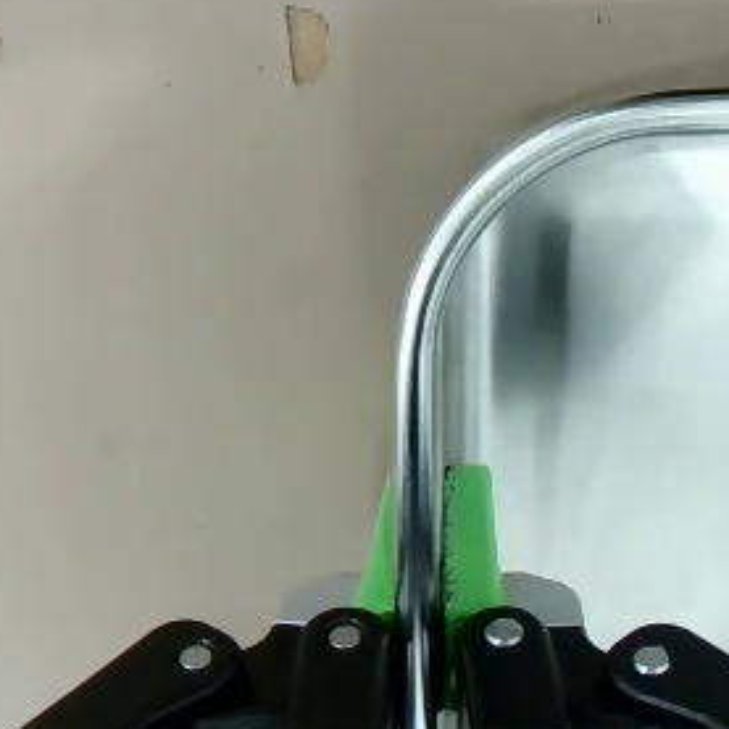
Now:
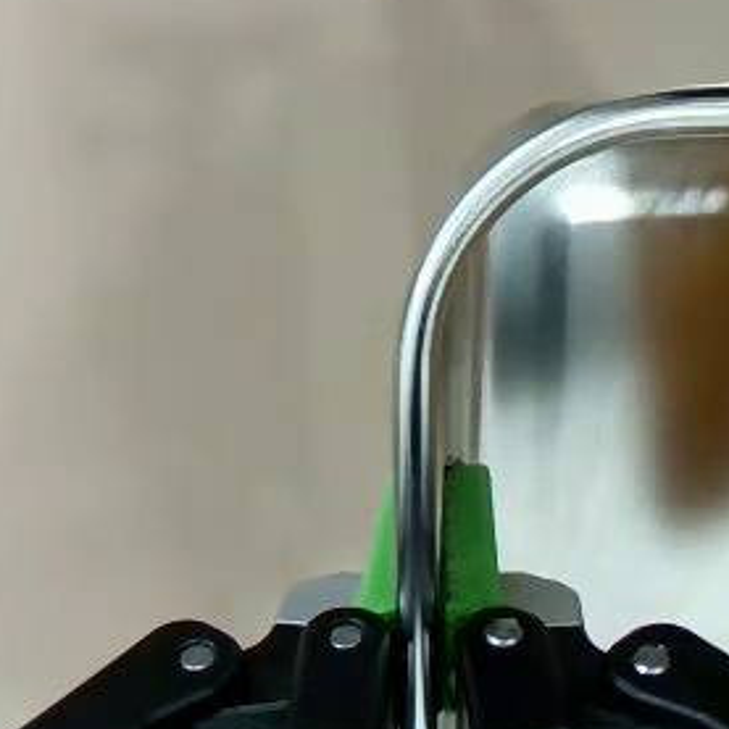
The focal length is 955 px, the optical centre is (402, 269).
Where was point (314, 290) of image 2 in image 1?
hidden
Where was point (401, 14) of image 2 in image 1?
[360, 159]
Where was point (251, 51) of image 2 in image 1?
[39, 260]
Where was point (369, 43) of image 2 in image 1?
[292, 230]
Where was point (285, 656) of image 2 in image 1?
on the gripper
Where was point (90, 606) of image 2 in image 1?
out of view
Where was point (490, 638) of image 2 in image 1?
on the gripper
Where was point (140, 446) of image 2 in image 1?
out of view
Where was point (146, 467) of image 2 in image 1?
out of view
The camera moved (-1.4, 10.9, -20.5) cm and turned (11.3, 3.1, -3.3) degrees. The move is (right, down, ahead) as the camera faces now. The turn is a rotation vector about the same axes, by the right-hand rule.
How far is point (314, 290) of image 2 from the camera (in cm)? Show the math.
In image 1: hidden, so can't triangulate
Depth ≈ 37.0 cm
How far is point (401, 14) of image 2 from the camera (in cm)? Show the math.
In image 1: (360, 159)
Lens distortion: small
Without the rotation = (360, 159) rotated by (-11.3, -3.1, 3.3) degrees = (309, 344)
Shift in y = 344 − 14 = 330 px
Pixels from centre = 344 − 269 = 75 px
Depth = (focal length × move down − pixels from centre × move ahead) / shift = (955 × 10.9 − 75 × (-20.5)) / 330 = (10409.5 − (-1537.5)) / 330 = 11947 / 330 = 36.2 cm
